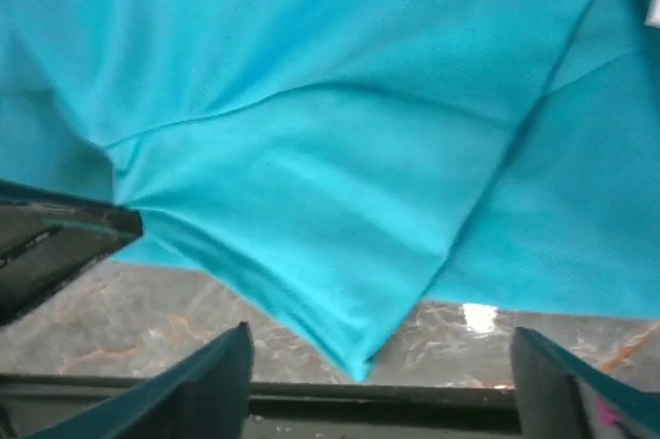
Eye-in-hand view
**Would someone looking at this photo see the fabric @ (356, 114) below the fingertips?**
no

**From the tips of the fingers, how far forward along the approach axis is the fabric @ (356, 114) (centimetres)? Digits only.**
9.0

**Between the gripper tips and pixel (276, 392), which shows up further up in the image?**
the gripper tips

